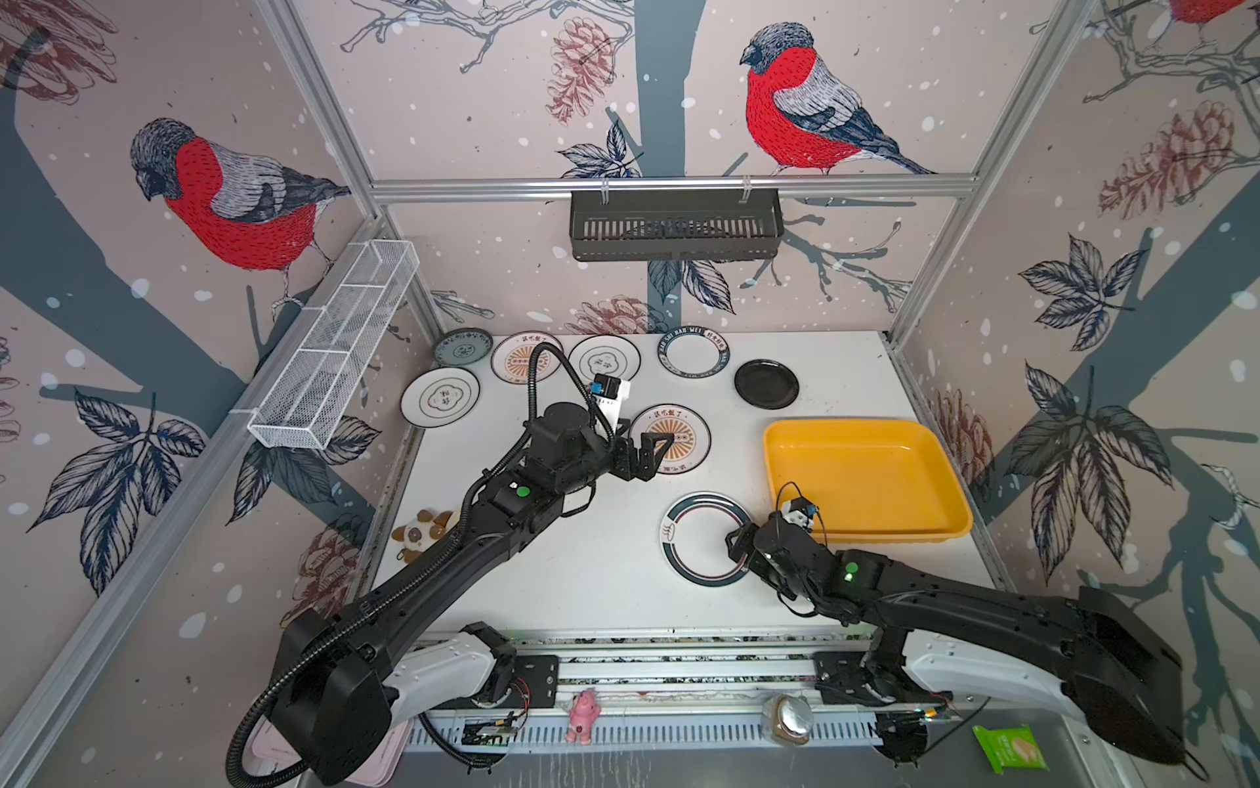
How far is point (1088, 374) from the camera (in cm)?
70.7
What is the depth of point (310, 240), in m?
0.816
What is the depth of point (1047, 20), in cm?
75.4
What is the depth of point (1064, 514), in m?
0.763
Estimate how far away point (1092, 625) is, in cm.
47.2
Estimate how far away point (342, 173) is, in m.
0.894
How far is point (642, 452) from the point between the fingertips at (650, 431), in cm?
9.9
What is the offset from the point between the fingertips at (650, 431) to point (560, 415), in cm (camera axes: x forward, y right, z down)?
-16.9, -11.4, -3.8
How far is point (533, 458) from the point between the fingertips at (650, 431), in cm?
22.8
